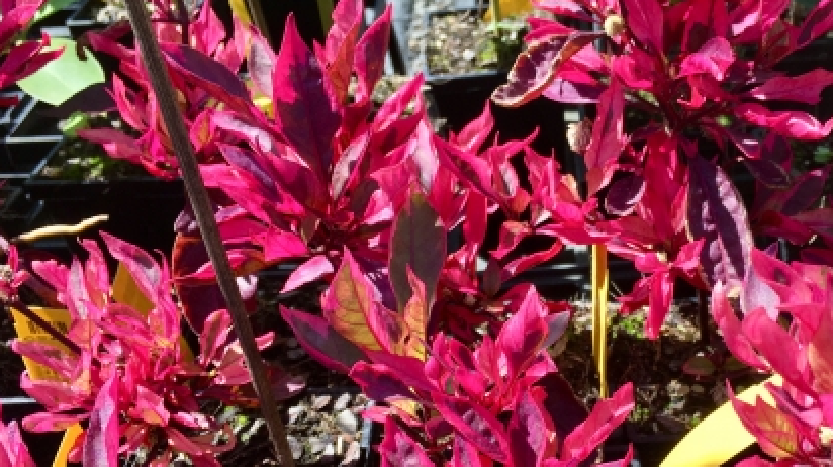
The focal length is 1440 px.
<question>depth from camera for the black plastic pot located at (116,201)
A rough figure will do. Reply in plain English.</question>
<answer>Relative to the camera, the black plastic pot located at (116,201) sits at a depth of 22 in.</answer>
